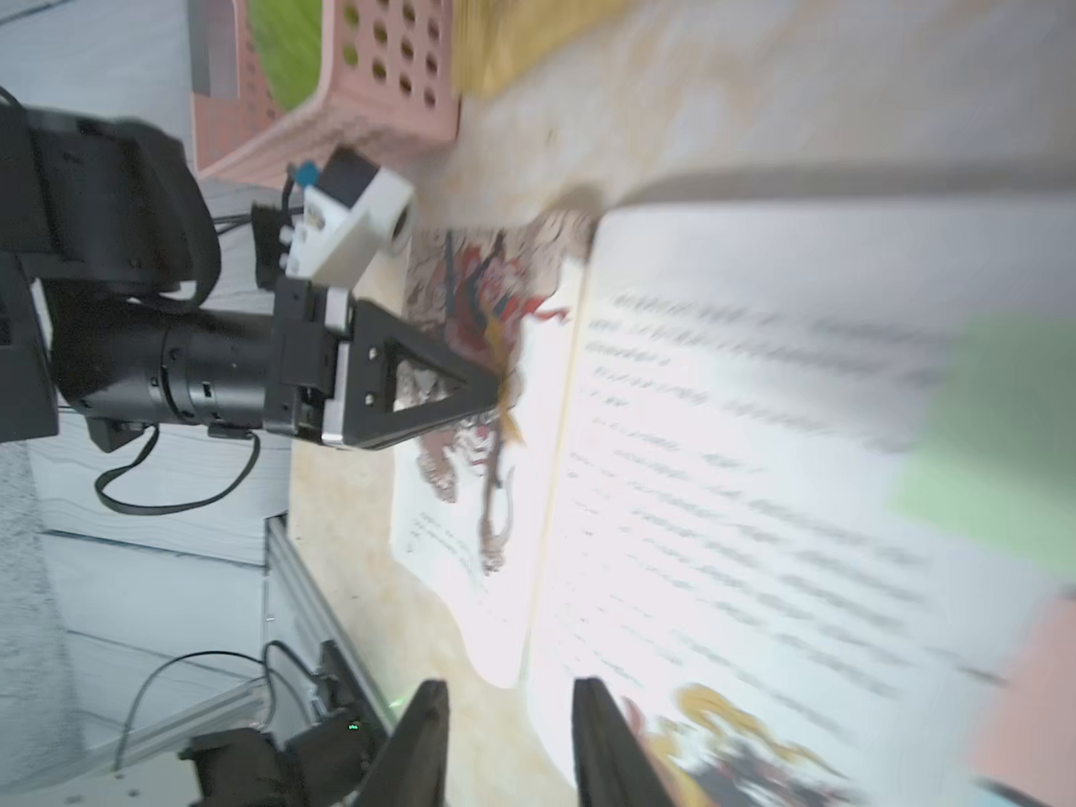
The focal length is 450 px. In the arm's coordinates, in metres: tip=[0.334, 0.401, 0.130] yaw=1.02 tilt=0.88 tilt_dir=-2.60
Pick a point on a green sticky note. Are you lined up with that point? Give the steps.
Green sticky note: at (1023, 434)
Where the gripper would land, going straight down: (724, 548)
Offset right in the picture ~ 0.070 m
Offset up in the picture ~ 0.047 m
Picture right, in the arm's axes = (cos(yaw), sin(yaw)) = (cos(1.02), sin(1.02)) = (0.523, 0.852)
Picture up, in the arm's axes = (-sin(yaw), cos(yaw)) = (-0.852, 0.523)
Move = offset right * picture right + offset up * picture up = 0.070 * (0.523, 0.852) + 0.047 * (-0.852, 0.523) = (-0.003, 0.084) m
Target = tip + move = (0.334, 0.401) + (-0.003, 0.084) = (0.331, 0.485) m
Distance to move = sqrt((-0.003)**2 + 0.084**2) = 0.084 m
Lined up (within 0.02 m)? 0.084 >= 0.02, so no
